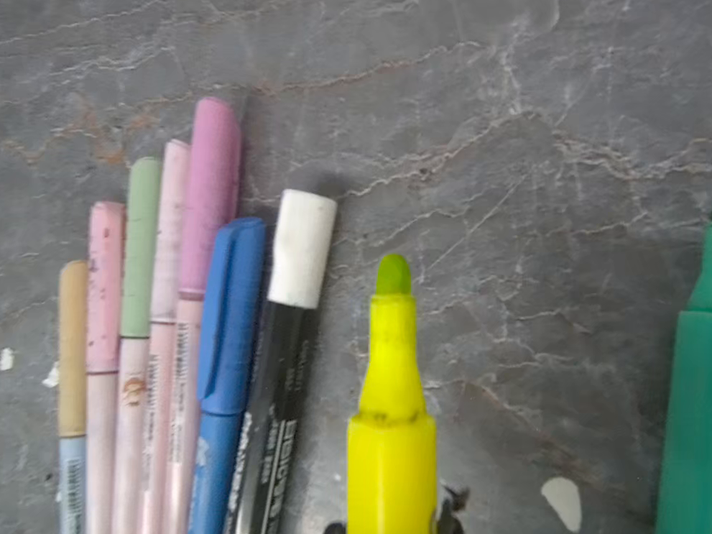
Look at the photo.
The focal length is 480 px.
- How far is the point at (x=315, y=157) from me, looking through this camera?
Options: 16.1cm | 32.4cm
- 16.1cm
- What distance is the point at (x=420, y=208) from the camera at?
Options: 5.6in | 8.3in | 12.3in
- 5.6in
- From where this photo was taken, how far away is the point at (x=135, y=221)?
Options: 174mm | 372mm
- 174mm
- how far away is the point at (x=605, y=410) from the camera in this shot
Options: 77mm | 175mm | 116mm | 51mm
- 116mm
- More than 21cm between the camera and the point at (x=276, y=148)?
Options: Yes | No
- No
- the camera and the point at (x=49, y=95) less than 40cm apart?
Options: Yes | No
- Yes
